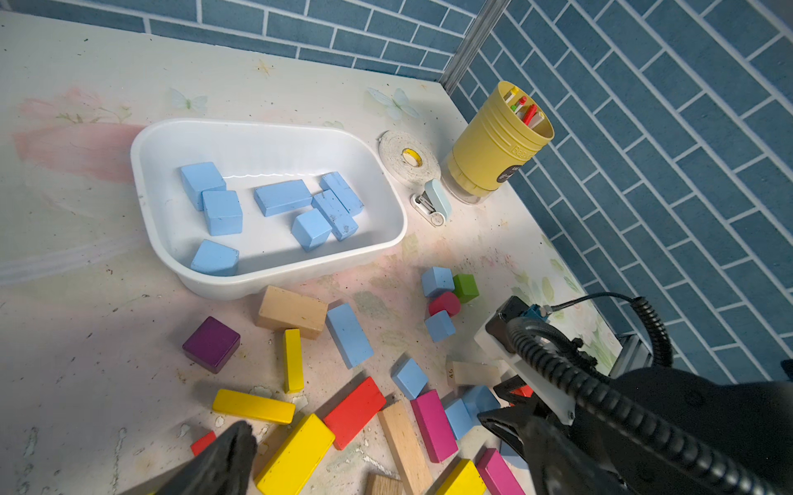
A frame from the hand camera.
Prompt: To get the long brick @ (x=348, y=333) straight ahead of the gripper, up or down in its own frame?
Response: In the tool frame, the vertical direction toward the long brick @ (x=348, y=333) is down.

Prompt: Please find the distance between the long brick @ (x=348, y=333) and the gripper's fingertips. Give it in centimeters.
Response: Measured from the fingertips, the long brick @ (x=348, y=333) is 20.0 centimeters away.

